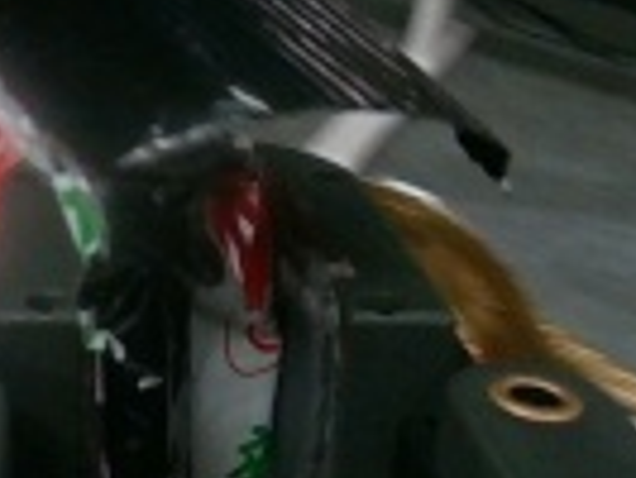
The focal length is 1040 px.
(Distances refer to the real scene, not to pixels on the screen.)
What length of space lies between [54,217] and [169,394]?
18 millimetres

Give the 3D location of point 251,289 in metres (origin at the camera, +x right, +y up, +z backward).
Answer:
(-0.006, -0.004, -0.088)

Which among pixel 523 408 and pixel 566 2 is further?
pixel 566 2

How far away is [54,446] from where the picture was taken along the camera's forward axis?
0.251 feet

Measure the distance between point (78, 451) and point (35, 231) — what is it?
2.0 centimetres

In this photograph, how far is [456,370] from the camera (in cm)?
8.1

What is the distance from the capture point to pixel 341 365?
0.260 ft

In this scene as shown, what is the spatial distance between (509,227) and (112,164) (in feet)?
4.82

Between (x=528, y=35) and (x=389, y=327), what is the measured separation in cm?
191.6

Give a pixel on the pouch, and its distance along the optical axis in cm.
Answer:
(131, 21), 8.8 cm

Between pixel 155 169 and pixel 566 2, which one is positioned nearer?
pixel 155 169

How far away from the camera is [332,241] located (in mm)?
89

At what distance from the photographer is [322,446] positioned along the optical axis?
8.3 cm

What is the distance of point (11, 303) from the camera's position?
75mm

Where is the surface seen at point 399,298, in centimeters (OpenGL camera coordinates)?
(0.6, -0.4, -8.2)

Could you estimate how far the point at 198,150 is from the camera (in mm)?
82

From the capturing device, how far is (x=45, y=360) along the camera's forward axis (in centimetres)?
7.5

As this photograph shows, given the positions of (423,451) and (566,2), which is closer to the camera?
(423,451)
